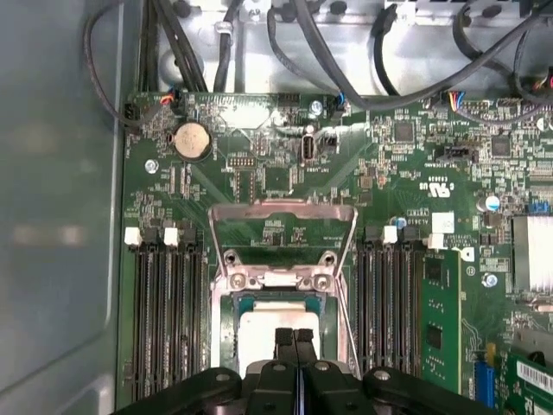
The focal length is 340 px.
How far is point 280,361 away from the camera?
0.116m

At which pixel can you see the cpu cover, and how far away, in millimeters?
(281,208), 196 millimeters

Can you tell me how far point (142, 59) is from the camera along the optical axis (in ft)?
0.701

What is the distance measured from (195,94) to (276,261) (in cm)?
10.8

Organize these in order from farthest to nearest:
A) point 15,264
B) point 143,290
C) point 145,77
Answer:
1. point 145,77
2. point 143,290
3. point 15,264

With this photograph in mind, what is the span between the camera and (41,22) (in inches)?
5.01

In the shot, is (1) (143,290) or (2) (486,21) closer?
(1) (143,290)

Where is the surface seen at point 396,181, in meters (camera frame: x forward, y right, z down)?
(0.199, 0.071, -0.017)

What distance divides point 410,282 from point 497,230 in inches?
2.39

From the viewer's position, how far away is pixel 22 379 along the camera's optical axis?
121 millimetres

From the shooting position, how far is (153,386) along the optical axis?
0.615 feet

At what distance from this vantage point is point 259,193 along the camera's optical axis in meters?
0.197

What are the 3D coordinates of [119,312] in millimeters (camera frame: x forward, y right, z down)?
(190, -86, 56)

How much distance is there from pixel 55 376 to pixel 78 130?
0.347 ft

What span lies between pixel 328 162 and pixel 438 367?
122mm

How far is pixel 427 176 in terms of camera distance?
199 mm

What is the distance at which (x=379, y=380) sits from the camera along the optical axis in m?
0.104

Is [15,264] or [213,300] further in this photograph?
[213,300]
